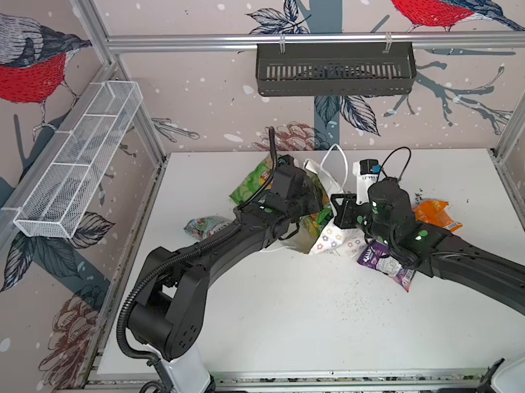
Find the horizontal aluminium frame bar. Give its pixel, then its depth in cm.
(273, 39), 94.5 cm
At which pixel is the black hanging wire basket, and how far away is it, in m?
(282, 71), 0.948 m
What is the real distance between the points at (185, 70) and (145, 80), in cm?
12.6
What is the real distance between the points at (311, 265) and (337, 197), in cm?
26.8
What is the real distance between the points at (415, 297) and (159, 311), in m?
0.646
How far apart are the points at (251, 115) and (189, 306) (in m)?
0.797
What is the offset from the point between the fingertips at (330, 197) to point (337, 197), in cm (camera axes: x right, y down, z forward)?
1.3, -0.2, -2.7
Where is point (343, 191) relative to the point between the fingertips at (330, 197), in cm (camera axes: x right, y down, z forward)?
2.7, -1.4, -2.3
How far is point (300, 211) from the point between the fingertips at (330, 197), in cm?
8.0
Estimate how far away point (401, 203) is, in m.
0.600
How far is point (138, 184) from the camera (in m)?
1.169
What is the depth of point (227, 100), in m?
1.117
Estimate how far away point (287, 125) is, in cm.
119.6
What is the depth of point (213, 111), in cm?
114.1
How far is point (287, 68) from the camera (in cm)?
94.9
